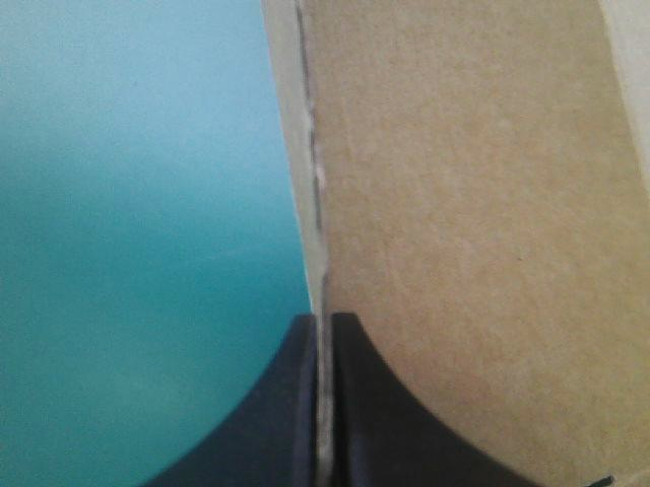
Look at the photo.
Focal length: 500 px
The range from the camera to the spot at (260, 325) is 11.0 inches.
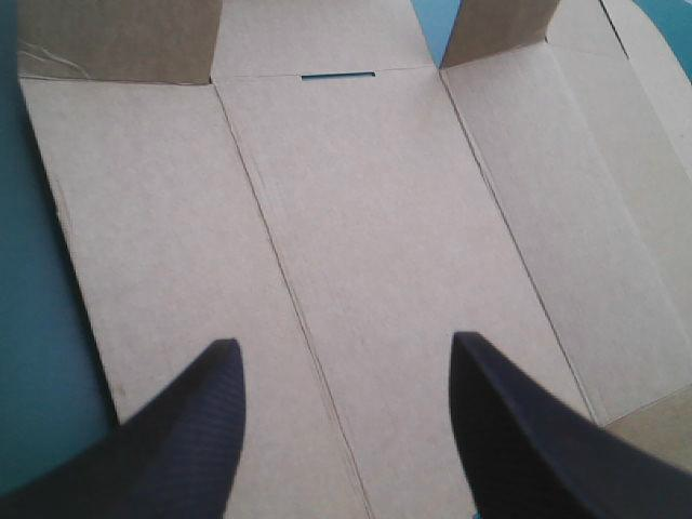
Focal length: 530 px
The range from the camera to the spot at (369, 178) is 13.5 inches.
